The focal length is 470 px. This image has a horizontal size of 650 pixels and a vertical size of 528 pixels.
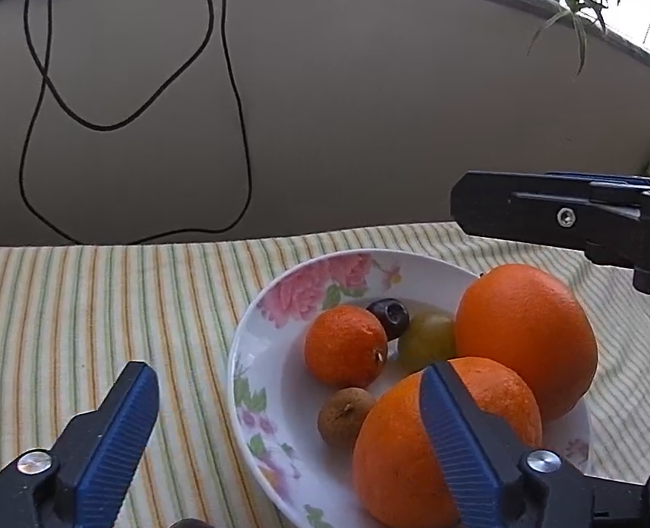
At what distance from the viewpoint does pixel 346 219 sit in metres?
0.579

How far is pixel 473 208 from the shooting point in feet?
0.422

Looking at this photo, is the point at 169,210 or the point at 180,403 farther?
the point at 169,210

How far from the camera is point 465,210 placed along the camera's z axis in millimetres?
131

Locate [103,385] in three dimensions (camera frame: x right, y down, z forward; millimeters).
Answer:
(-101, 57, 193)

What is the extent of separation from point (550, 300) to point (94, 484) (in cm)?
18.3

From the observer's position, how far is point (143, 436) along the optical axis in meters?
0.099

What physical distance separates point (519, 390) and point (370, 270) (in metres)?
0.123

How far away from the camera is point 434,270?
0.263 metres

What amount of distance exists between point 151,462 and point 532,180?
17.5 centimetres

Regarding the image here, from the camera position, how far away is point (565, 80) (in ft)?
1.780

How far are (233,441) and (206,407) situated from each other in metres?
0.021

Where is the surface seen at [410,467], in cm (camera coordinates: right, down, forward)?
(2.7, 6.3, 13.5)

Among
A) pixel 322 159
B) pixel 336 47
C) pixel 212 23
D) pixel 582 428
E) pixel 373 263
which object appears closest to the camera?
pixel 582 428

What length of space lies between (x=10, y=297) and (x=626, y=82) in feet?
2.630

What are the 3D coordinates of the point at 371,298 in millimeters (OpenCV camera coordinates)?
(25, 19, 251)

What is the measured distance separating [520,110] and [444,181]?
0.142 meters

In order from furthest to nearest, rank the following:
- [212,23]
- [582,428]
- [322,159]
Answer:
1. [322,159]
2. [212,23]
3. [582,428]

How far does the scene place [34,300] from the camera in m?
0.215

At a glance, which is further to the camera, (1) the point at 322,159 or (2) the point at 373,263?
(1) the point at 322,159

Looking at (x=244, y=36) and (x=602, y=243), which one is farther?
(x=244, y=36)

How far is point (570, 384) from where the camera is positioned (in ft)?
0.581

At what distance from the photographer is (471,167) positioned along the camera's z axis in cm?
58.9
